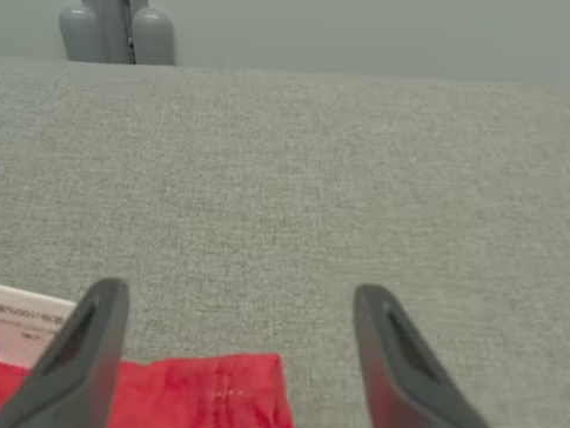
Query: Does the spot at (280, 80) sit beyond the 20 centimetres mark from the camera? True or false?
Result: True
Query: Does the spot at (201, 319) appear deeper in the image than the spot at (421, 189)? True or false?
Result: False
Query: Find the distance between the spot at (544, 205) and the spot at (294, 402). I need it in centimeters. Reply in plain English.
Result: Straight line: 13.3 centimetres.
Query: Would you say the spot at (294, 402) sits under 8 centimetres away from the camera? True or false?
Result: False
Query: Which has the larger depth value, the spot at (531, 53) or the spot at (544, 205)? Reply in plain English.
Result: The spot at (531, 53) is farther.
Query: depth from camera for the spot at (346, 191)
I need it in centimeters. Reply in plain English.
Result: About 22.5 centimetres.
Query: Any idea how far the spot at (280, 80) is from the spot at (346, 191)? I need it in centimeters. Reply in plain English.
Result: The distance is about 8.6 centimetres.
